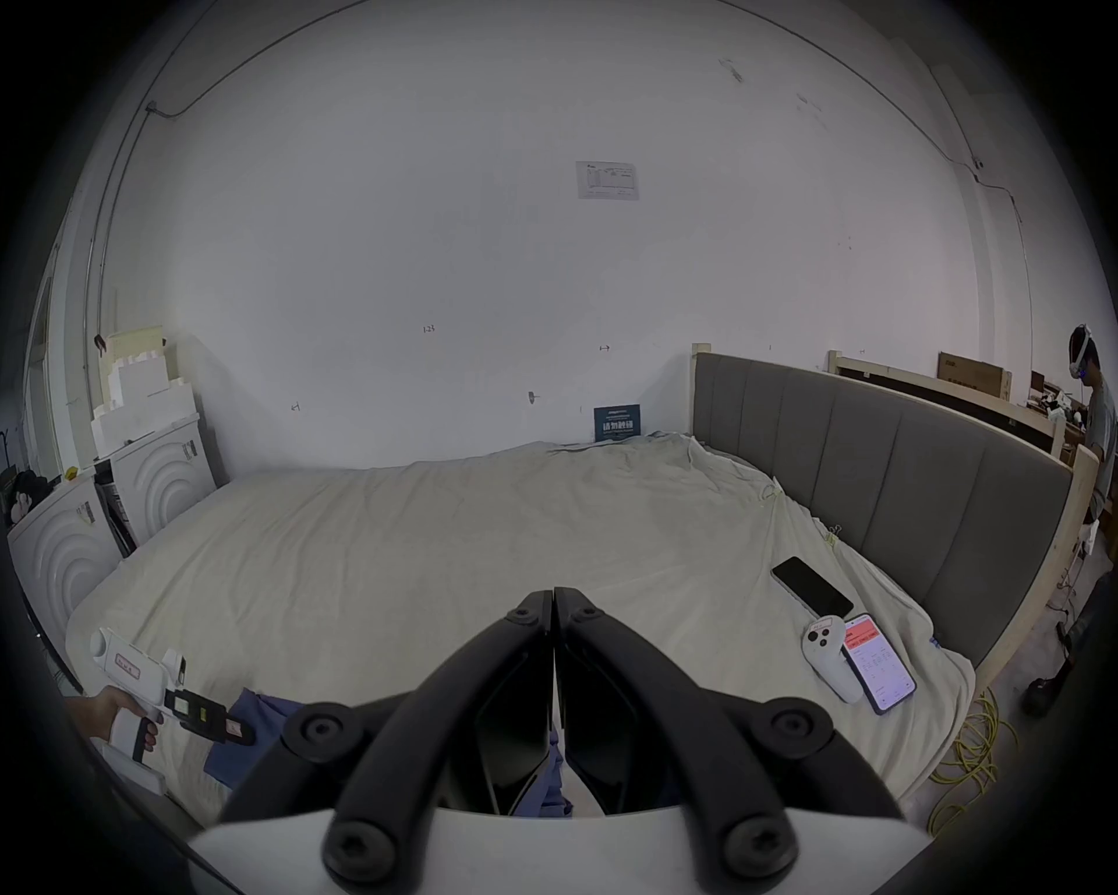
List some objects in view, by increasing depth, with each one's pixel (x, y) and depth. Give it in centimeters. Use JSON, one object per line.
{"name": "smartphone", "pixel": [798, 578], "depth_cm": 42.9}
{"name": "white paper notice", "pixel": [595, 179], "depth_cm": 93.2}

